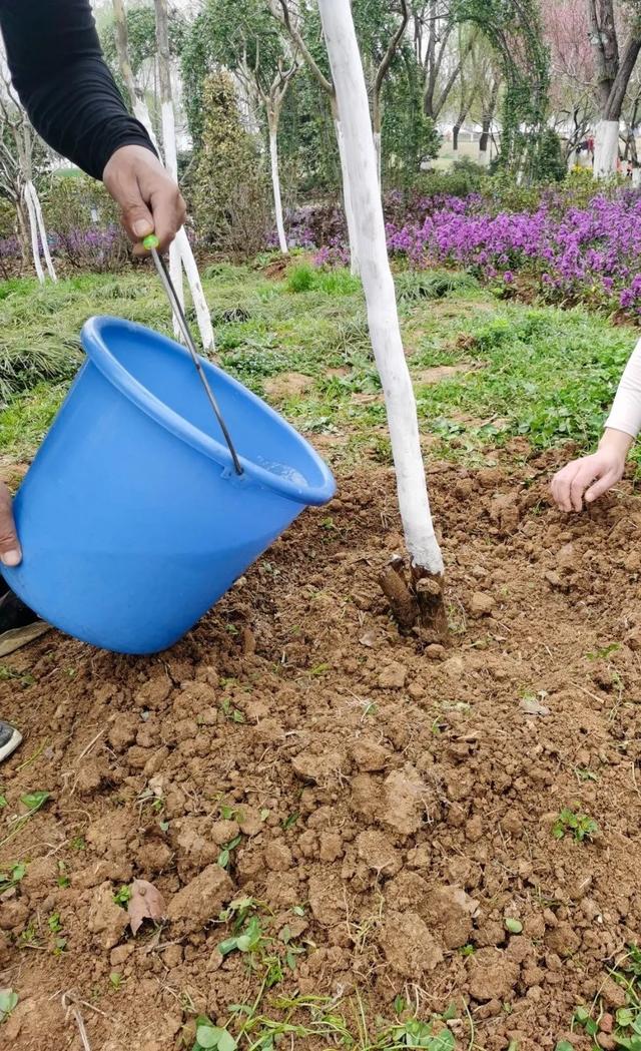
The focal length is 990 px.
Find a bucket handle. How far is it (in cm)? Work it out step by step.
Position in the image: (189, 341)
Edges: (149, 235), (241, 473)
Apparent size = √((241 − 149)² + (473 − 235)²) = 255 px
Actual size ≈ 27.0 cm
Depth = focal length × actual size ÷ apparent size = 990 × 27.0 ÷ 255 = 104.8 cm
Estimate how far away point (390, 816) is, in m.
1.037
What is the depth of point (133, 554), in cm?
108.2
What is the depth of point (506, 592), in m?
1.393
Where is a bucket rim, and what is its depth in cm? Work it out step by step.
Position in the image: (190, 430)
Edges: (83, 331), (329, 499)
Apparent size = √((329 − 83)² + (499 − 331)²) = 298 px
Actual size ≈ 30.9 cm
Depth = focal length × actual size ÷ apparent size = 990 × 30.9 ÷ 298 = 102.7 cm
